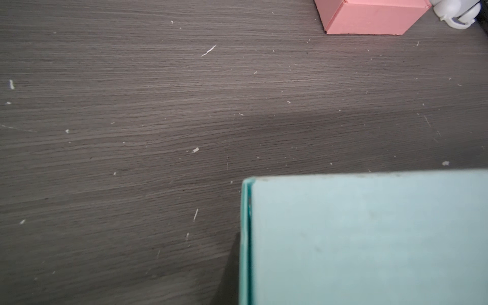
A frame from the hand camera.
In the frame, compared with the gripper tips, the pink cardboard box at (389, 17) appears higher.
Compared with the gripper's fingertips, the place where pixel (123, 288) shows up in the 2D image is lower.
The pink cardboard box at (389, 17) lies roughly 33.7 cm from the fingertips.
